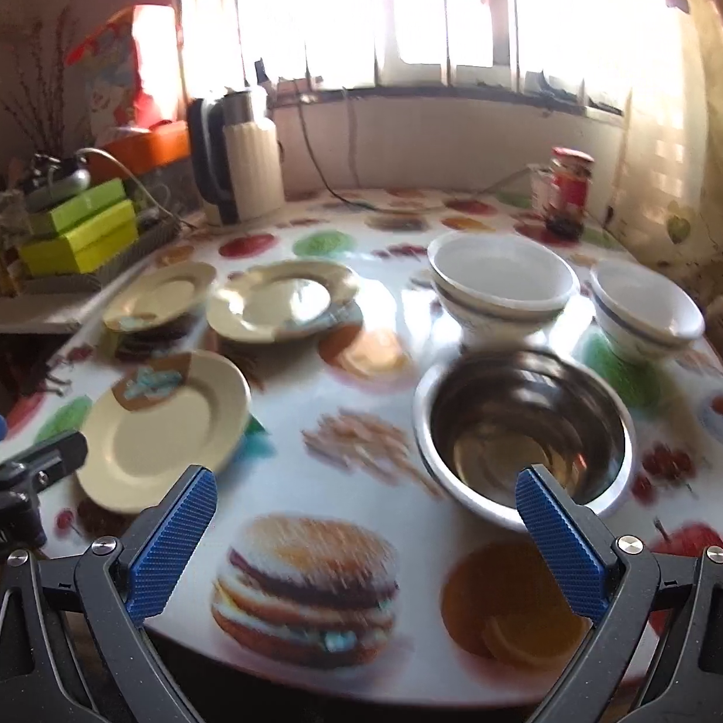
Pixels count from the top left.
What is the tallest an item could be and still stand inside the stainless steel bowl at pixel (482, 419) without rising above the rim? 1.5 inches.
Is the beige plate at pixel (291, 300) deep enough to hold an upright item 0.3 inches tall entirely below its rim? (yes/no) Yes.
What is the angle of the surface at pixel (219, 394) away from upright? 69 degrees.
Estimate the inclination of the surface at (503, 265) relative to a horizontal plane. 44 degrees.
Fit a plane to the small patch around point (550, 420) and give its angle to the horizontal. 39 degrees.
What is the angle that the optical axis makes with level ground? 41 degrees.
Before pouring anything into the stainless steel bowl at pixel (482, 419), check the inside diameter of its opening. 4.5 inches.
